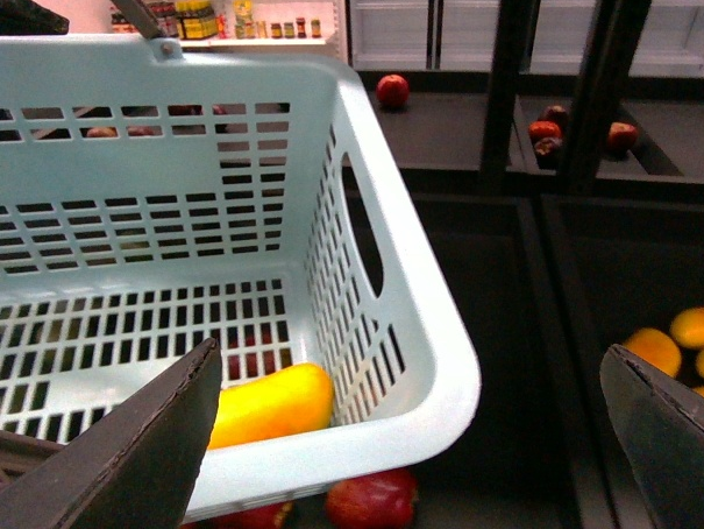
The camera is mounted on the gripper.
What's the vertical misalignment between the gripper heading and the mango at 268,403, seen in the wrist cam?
down 16.7cm
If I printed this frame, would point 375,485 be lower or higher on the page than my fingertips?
lower
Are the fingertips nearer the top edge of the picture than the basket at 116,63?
no
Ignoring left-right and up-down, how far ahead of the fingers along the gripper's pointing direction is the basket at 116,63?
around 23.9cm
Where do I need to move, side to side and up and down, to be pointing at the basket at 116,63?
left 17.2cm / up 2.9cm
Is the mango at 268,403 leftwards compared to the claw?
yes
